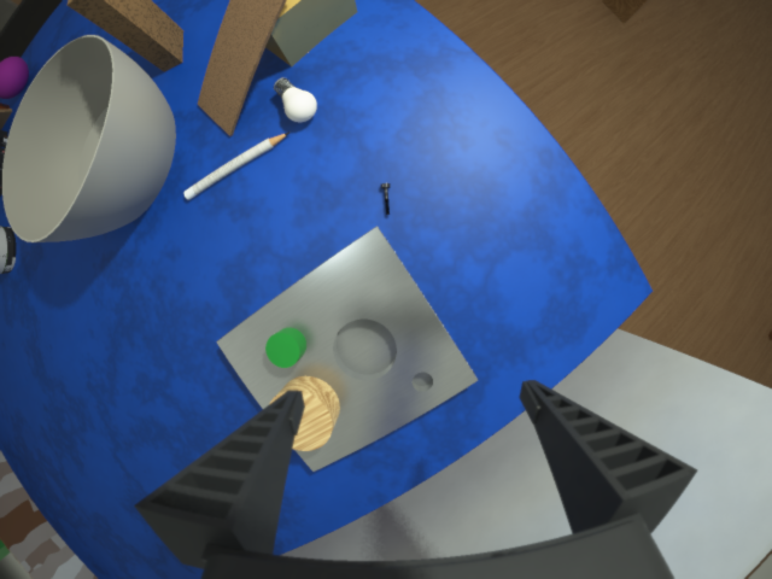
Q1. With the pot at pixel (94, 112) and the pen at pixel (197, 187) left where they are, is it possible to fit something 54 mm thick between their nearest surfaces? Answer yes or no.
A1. No.

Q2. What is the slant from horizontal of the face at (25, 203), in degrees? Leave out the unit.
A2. 87

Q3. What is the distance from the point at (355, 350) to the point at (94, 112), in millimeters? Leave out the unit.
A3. 364

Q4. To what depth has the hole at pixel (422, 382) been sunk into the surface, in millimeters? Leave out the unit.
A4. 11

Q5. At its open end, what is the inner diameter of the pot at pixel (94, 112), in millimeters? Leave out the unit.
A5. 167

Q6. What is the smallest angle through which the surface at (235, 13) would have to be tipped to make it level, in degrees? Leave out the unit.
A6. 39

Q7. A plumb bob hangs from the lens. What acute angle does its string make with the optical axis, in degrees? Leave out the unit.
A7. 6

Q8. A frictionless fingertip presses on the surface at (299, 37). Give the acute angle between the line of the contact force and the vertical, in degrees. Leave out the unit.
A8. 90

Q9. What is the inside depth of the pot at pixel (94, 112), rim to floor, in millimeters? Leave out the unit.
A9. 95

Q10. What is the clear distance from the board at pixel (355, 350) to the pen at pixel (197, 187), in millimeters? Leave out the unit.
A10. 101

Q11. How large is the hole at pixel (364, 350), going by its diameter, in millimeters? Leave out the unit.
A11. 45

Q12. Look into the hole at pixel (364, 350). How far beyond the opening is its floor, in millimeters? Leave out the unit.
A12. 13

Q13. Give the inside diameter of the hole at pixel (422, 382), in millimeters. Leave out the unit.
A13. 15

